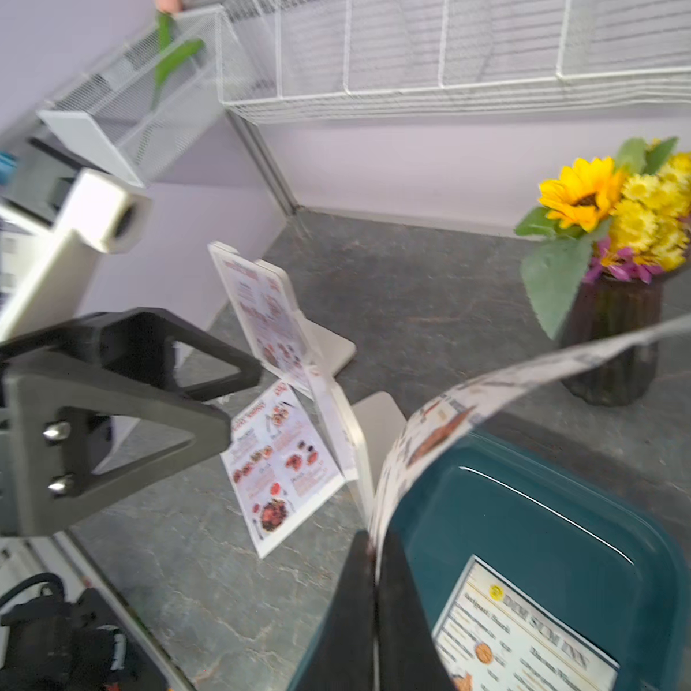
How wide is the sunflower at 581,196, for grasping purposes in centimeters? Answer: 6.3 centimetres
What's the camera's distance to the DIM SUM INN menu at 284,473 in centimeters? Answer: 54.7 centimetres
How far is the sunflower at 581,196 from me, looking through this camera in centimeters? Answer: 33.9 centimetres
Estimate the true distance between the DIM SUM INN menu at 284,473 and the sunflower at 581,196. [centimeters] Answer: 47.2 centimetres
